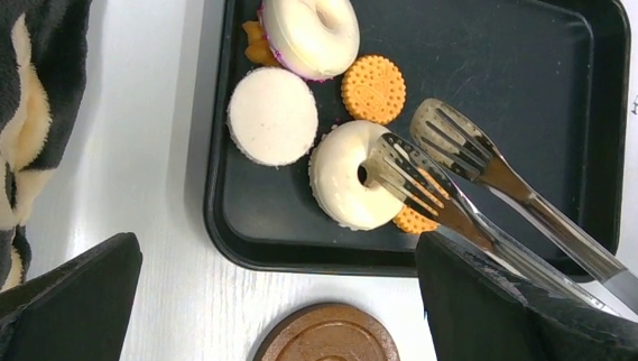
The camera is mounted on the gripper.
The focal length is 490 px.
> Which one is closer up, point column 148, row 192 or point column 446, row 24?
point column 148, row 192
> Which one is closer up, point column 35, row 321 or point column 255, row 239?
point column 35, row 321
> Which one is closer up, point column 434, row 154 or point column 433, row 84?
point column 434, row 154
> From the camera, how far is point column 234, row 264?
28.1cm
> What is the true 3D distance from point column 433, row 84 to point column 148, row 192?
21.9cm
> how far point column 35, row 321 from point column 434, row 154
24.3cm
